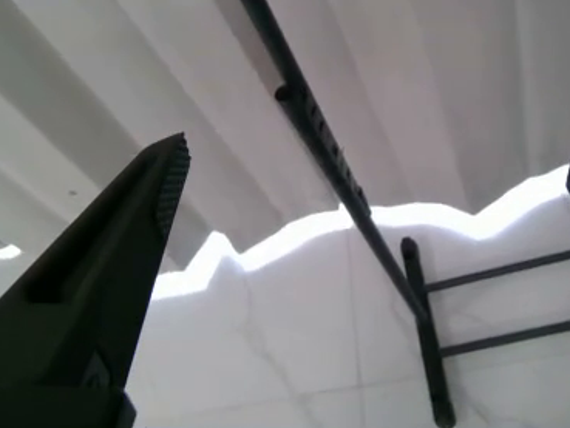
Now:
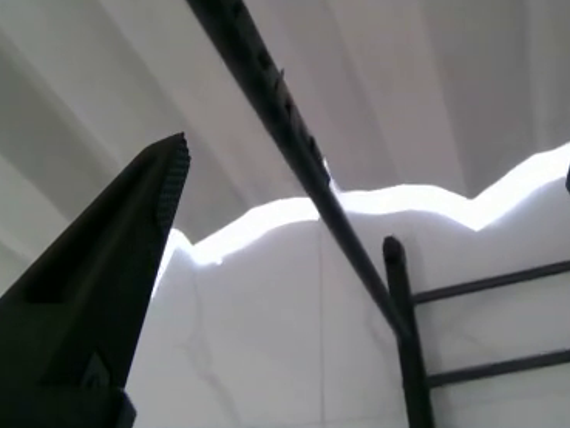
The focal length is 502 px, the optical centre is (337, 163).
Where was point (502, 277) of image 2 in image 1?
[498, 269]
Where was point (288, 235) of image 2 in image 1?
[320, 244]
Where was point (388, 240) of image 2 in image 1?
[405, 240]
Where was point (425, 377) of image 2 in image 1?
[439, 349]
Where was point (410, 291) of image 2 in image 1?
[424, 281]
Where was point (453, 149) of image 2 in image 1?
[457, 168]
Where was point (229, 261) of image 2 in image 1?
[272, 267]
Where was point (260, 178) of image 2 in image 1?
[296, 198]
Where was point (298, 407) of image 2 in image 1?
[339, 375]
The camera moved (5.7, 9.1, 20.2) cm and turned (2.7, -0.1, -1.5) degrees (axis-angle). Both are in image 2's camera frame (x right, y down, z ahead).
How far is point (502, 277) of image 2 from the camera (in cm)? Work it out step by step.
Same point in image 1: (498, 269)
Lens distortion: small
With the camera's turn undone = (498, 269) rotated by (-2.7, 0.1, 1.5) degrees = (498, 298)
Parallax in y = 298 − 277 = 21 px
Pixels from centre = 298 − 163 = 135 px
Depth = (focal length × move down − pixels from centre × move ahead) ÷ parallax = (502 × 9.1 − 135 × 20.2) ÷ 21 = (4568.2 − 2727) ÷ 21 = 1841.2 ÷ 21 = 87.7 cm
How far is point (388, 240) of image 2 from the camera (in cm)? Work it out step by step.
Same point in image 1: (405, 240)
Lens distortion: small
With the camera's turn undone = (405, 240) rotated by (-2.7, 0.1, 1.5) degrees = (404, 266)
Parallax in y = 266 − 240 = 26 px
Pixels from centre = 266 − 163 = 103 px
Depth = (focal length × move down − pixels from centre × move ahead) ÷ parallax = (502 × 9.1 − 103 × 20.2) ÷ 26 = (4568.2 − 2080.6) ÷ 26 = 2487.6 ÷ 26 = 95.7 cm
